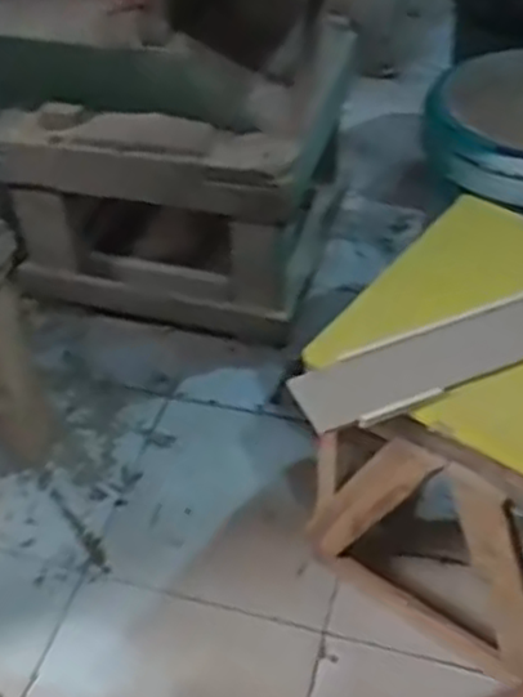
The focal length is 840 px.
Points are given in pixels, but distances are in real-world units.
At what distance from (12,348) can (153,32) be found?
0.441 m

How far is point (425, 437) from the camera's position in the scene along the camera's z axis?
0.740 m

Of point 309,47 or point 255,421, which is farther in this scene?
point 255,421

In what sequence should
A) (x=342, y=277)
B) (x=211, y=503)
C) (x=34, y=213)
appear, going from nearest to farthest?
1. (x=211, y=503)
2. (x=34, y=213)
3. (x=342, y=277)

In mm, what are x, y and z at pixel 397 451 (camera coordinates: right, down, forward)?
(126, 95, 787)

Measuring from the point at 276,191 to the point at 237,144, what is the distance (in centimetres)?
9.1

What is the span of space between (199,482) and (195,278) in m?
0.325

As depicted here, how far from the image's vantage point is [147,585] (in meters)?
1.023

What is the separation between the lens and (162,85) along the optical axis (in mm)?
1114

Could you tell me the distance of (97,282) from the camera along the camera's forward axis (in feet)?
4.275

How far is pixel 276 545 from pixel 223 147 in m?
0.520

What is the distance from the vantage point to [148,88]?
112.7cm

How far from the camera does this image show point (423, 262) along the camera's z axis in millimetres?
809

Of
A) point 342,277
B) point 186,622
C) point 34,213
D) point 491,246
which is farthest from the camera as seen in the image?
point 342,277

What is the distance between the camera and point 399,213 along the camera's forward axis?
5.118ft

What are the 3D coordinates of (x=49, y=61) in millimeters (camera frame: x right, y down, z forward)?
(-295, -400, 1145)

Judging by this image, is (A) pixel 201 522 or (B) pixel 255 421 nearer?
(A) pixel 201 522

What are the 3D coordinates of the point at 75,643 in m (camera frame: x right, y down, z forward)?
(-0.215, 0.339, 0.965)

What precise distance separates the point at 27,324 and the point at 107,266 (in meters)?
0.216

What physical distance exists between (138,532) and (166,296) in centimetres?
38.8

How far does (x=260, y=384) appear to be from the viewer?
1.251 m

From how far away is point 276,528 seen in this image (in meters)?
1.068

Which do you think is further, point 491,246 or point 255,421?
point 255,421
